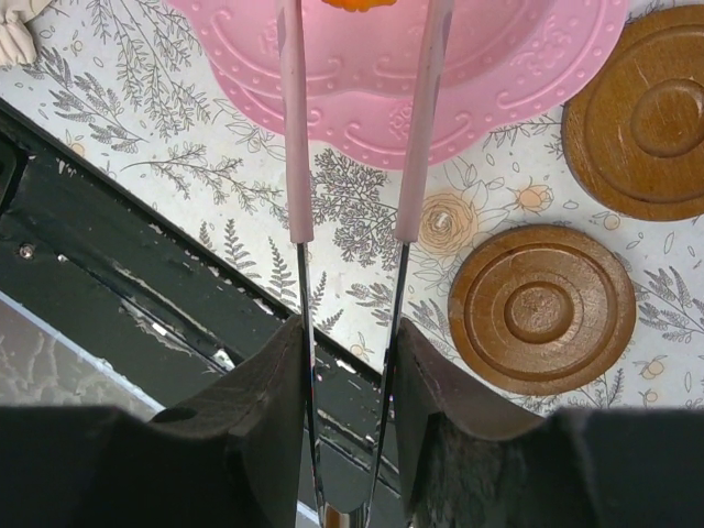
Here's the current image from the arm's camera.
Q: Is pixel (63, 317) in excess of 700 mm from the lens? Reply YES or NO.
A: NO
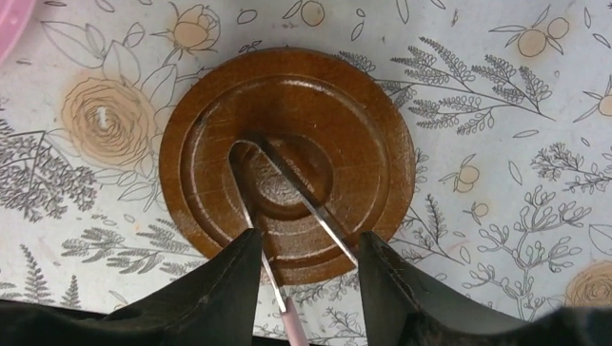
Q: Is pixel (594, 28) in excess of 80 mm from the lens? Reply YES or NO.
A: YES
